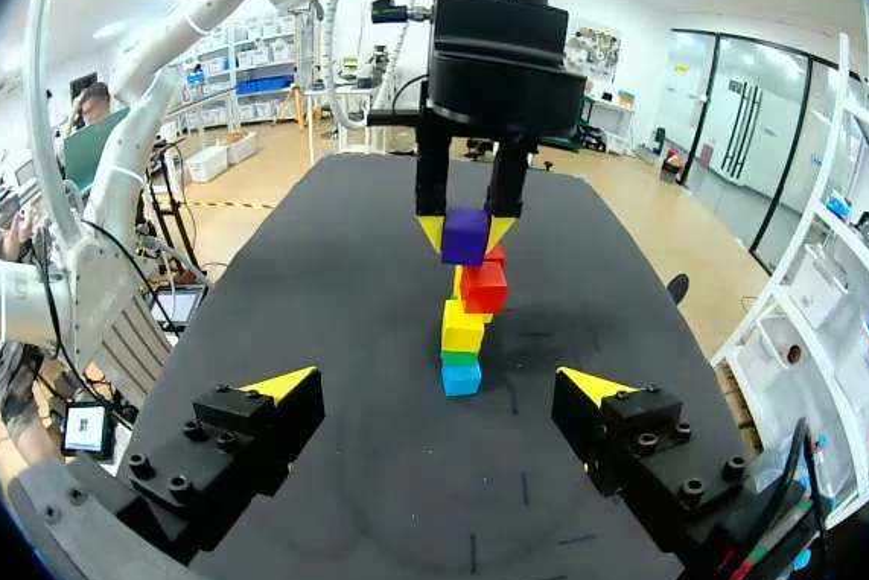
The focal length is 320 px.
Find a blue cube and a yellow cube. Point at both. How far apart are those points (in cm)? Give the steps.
Blue cube: pixel (461, 378), depth ~ 27.0 cm
Yellow cube: pixel (461, 328), depth ~ 24.3 cm
Difference across the image ~ 5.2 cm
Depth difference = 27.0 - 24.3 = 2.7 cm
Distance = sqrt(difference across the image**2 + depth difference**2) = sqrt(5.2**2 + 2.7**2) = 5.9 cm
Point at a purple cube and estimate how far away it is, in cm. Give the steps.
Location: (467, 224)
Opposite edges: (462, 263), (468, 209)
Apparent size = sqrt((468 - 462)**2 + (263 - 209)**2) = 54 px
True size ~ 3.9 cm
Distance = focal length * true size / apparent size = 320 * 3.9 / 54 = 23.1 cm
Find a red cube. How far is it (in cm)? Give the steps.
Location: (481, 285)
Opposite edges: (461, 287), (506, 287)
Apparent size = 506 - 461 = 45 px
True size ~ 3.3 cm
Distance = focal length * true size / apparent size = 320 * 3.3 / 45 = 23.5 cm
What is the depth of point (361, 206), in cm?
55.1
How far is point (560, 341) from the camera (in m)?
0.349
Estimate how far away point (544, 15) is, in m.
0.133
